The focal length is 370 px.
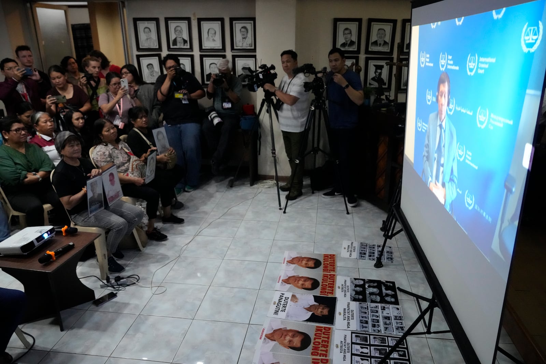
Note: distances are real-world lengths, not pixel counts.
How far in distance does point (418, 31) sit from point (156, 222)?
116 inches

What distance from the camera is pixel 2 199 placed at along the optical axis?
325 centimetres

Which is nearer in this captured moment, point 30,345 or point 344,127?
point 30,345

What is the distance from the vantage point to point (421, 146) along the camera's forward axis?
1.92 meters

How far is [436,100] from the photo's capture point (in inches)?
65.5

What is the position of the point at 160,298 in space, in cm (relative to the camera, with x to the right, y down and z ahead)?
(-80, 83, 264)

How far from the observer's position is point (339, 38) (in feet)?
15.4

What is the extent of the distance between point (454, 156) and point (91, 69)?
14.3 ft

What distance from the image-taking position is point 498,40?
3.62 ft

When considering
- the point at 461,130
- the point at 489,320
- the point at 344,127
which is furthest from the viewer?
the point at 344,127

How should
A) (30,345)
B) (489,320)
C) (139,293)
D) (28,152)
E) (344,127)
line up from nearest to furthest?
1. (489,320)
2. (30,345)
3. (139,293)
4. (28,152)
5. (344,127)

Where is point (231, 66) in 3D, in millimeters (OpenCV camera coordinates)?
(-560, -1558, 5035)

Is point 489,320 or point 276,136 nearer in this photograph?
point 489,320

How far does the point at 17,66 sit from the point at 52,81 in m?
0.39

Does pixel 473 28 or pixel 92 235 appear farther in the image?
pixel 92 235

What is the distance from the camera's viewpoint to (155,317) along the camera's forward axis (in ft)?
8.06

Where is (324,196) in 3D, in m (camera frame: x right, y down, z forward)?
(0.61, 0.17, 4.40)

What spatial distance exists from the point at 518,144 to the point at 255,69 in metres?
4.26

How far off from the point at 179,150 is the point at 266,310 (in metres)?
2.78

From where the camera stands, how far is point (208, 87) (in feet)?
15.8

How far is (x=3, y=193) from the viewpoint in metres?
3.21

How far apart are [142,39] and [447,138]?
476 cm

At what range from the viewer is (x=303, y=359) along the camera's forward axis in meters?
2.10
